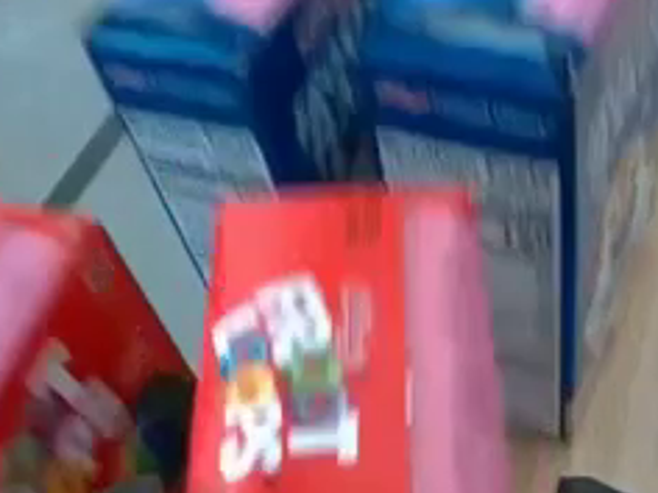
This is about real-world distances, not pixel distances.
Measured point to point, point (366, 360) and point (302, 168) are 9.3 cm apart.
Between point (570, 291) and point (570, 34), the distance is 5.9 cm.
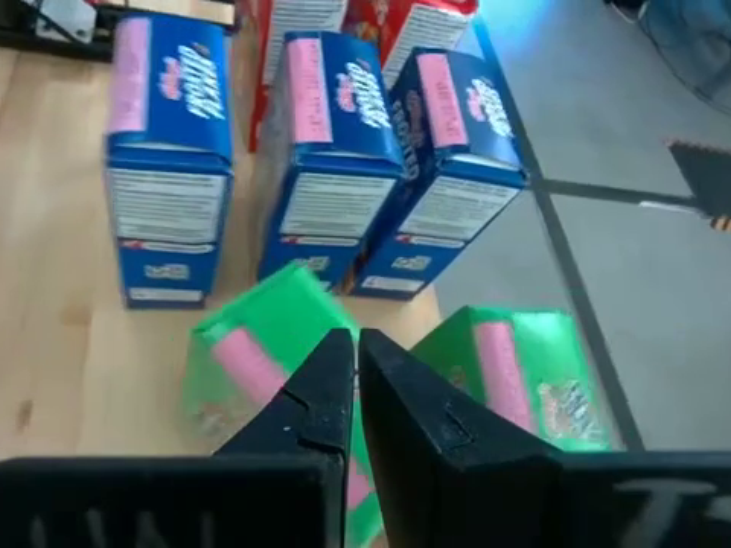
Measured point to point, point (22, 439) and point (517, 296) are 152.6 cm apart.
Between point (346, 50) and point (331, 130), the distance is 4.5 cm.
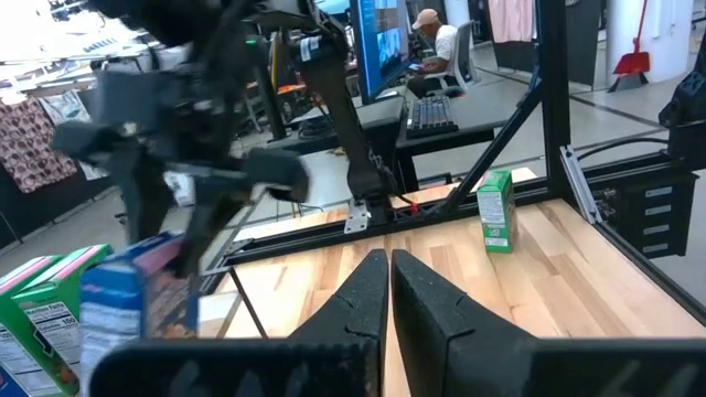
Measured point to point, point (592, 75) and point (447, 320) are 479.5 cm apart.
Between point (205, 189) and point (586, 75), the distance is 468.7 cm.
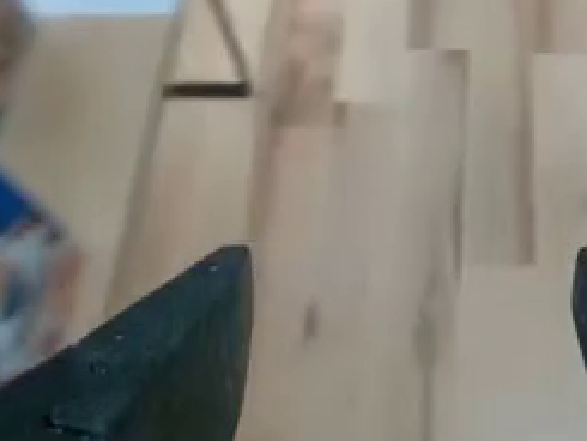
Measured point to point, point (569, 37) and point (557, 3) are 3.0 cm apart.
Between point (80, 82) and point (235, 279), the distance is 30.5 cm.
